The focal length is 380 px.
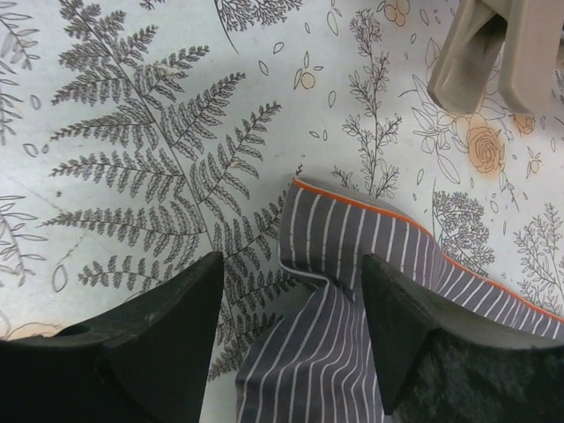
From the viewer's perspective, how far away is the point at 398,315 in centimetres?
9.3

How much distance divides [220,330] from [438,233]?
4.90 inches

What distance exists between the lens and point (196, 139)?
15.7 cm

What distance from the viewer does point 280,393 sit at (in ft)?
0.493

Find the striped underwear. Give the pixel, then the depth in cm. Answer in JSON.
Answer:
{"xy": [338, 344], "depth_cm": 16.2}

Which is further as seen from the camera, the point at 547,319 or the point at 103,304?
the point at 547,319

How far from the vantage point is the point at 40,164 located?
13.7 centimetres

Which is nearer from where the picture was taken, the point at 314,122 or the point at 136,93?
the point at 136,93

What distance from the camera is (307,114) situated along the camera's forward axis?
17.6 centimetres

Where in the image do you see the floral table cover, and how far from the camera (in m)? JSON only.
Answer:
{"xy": [48, 131], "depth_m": 0.138}

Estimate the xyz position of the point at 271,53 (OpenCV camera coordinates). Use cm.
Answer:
(-0.4, -7.0, 17.0)

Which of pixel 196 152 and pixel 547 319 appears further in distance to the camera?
pixel 547 319

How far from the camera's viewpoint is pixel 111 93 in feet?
0.479

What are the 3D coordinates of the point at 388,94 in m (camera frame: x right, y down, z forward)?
(0.054, -0.059, 0.193)

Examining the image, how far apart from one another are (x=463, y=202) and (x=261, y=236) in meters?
0.120

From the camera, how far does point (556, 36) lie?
0.327 feet

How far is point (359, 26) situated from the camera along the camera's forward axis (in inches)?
7.37

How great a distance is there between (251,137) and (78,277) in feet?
0.285

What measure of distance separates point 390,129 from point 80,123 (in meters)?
0.139
